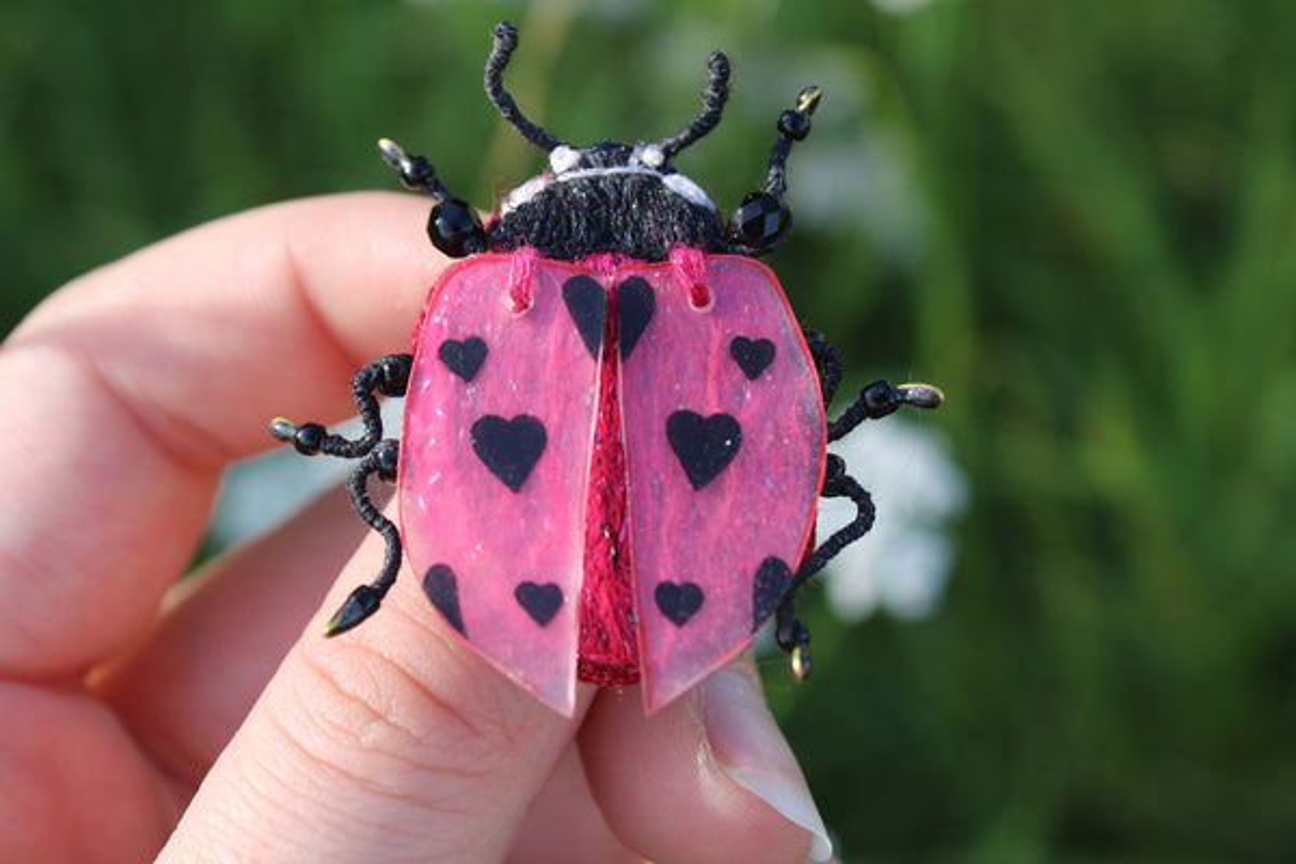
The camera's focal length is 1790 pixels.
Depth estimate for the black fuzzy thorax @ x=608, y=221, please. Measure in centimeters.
14 cm
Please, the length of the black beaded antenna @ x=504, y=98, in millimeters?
11 mm
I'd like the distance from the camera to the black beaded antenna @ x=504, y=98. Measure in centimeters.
15 cm
